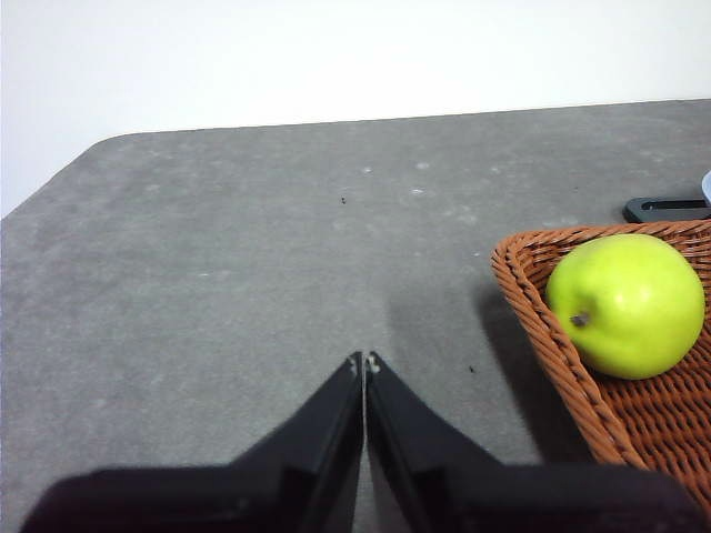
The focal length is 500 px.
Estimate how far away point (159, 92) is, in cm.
69.5
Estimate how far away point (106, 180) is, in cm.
58.1
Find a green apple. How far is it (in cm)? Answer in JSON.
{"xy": [623, 294], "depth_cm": 23.4}
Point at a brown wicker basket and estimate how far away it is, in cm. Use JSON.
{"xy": [650, 422], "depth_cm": 24.5}
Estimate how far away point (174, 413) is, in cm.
28.1
